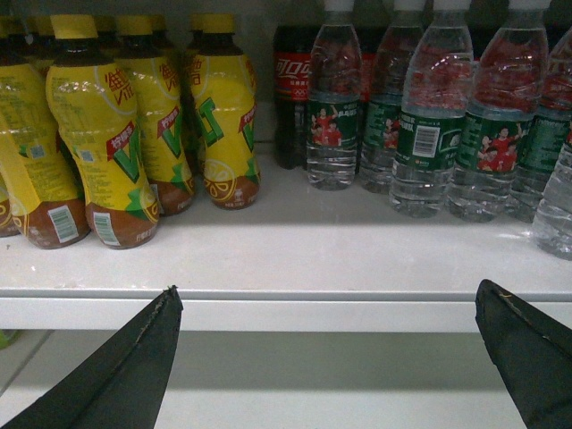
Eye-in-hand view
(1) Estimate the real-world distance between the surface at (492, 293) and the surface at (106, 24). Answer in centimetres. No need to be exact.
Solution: 40 cm
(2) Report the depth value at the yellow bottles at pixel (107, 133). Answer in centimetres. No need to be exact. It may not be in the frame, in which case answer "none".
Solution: 30 cm
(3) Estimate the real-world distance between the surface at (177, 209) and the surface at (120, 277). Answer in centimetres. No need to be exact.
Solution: 11 cm
